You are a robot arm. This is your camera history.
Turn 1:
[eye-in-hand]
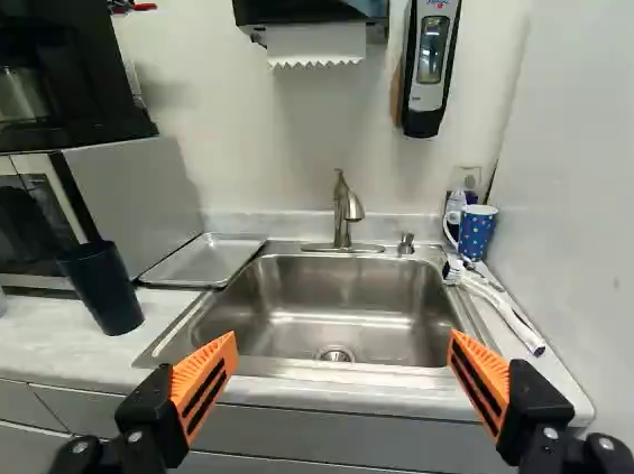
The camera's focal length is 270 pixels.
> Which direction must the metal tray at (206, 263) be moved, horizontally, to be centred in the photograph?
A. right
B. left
A.
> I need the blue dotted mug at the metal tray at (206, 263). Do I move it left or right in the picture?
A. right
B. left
B.
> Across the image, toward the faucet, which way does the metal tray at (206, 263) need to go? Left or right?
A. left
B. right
B.
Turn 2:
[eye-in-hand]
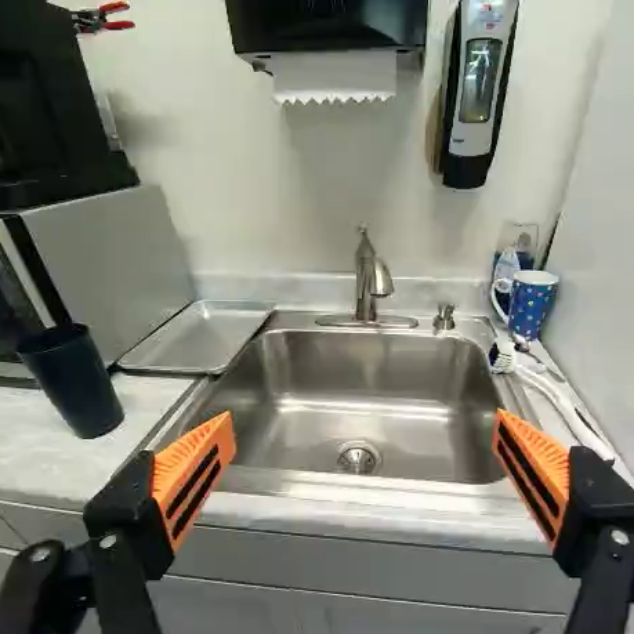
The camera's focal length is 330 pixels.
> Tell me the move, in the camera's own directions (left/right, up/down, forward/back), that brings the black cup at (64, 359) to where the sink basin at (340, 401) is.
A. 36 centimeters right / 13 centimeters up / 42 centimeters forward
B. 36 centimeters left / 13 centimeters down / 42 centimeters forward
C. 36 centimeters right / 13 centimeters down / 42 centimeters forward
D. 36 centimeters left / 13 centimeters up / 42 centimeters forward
C.
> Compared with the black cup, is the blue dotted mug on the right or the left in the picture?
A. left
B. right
B.
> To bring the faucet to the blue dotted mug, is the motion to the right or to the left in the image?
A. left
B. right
B.
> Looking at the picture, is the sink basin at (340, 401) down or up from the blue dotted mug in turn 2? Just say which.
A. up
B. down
B.
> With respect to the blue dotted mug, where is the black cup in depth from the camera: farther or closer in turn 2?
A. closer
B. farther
A.
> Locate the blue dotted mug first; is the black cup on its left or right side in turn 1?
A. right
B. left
B.
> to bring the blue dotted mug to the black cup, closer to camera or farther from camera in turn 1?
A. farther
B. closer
B.
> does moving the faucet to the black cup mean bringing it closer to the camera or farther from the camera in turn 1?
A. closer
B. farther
A.
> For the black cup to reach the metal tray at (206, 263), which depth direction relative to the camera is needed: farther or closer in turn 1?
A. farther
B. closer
A.
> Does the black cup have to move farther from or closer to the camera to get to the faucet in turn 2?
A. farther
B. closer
A.
